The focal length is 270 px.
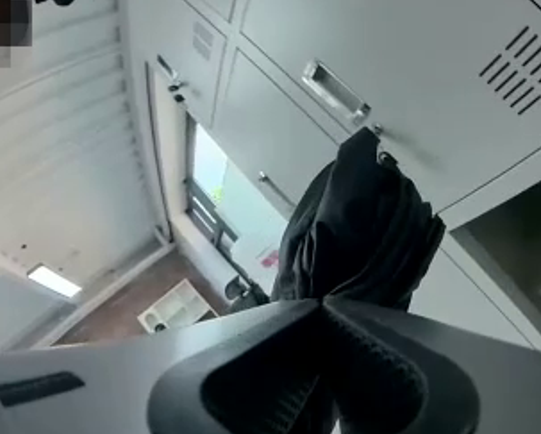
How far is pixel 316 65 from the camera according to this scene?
309 millimetres

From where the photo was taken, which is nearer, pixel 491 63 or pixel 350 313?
pixel 350 313

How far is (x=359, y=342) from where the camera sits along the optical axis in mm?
84

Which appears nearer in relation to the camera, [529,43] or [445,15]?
[529,43]

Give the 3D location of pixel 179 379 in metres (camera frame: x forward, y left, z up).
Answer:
(0.065, 0.023, -0.040)

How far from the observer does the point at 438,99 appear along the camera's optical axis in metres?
0.229

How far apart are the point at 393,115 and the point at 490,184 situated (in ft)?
0.464

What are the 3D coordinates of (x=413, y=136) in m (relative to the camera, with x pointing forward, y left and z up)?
(0.278, -0.167, 0.091)

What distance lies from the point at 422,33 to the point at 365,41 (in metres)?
0.068

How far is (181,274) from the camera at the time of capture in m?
4.135

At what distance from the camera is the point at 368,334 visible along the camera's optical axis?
80mm

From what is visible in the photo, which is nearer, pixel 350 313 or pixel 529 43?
pixel 350 313

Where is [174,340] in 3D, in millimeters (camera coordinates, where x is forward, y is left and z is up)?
(86, 31, -40)

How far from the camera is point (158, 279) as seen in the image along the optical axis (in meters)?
4.073

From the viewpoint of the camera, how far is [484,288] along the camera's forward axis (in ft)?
1.137

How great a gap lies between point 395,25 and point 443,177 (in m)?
0.188

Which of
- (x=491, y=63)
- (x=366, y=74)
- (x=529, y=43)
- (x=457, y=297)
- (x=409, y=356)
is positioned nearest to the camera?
(x=409, y=356)

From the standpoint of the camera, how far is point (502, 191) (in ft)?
0.773

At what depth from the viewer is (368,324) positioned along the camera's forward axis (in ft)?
0.281

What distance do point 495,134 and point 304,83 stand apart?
0.835 feet

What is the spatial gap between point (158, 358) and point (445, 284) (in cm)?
46.1

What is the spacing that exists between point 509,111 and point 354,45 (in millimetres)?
186

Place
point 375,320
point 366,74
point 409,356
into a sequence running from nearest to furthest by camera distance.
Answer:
point 409,356 < point 375,320 < point 366,74
